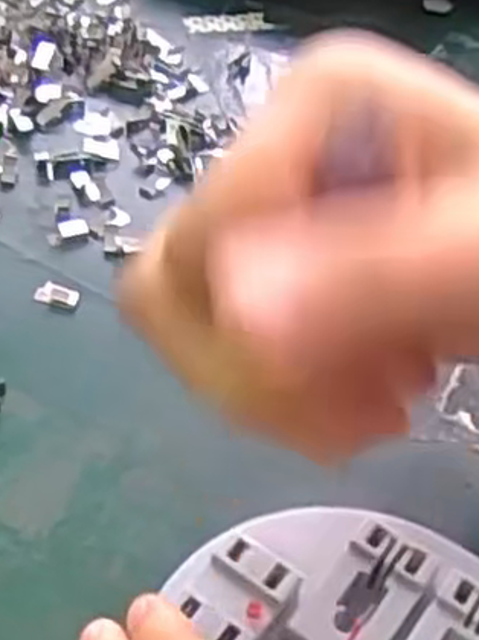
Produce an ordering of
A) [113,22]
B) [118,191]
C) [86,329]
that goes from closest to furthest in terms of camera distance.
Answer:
[86,329]
[118,191]
[113,22]

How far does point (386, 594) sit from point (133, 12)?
0.302 metres

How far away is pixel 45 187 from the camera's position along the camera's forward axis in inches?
14.82

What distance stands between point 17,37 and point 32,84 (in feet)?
0.076

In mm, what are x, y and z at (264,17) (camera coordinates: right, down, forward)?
(11, -131, 463)

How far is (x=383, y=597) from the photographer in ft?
0.832

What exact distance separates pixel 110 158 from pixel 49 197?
0.098 feet

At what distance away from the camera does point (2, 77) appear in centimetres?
40.4

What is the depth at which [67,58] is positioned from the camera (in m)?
0.419

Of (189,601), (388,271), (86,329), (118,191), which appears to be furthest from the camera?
(118,191)

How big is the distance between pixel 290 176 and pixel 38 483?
0.478ft

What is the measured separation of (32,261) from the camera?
0.350m

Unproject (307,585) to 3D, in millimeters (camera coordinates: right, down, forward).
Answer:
(16, 63, 254)

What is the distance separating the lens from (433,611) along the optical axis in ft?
0.826

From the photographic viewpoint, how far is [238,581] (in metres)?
0.250

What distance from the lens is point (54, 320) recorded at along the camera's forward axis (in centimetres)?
33.5

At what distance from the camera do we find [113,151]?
39.1 centimetres

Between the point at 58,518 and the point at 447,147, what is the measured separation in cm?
15.4

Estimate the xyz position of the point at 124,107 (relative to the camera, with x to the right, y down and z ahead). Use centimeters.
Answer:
(-4.5, -8.2, 40.7)

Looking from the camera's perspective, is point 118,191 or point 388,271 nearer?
point 388,271

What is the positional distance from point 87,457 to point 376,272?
0.157 meters

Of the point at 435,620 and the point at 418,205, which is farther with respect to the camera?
the point at 435,620

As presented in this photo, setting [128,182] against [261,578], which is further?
[128,182]
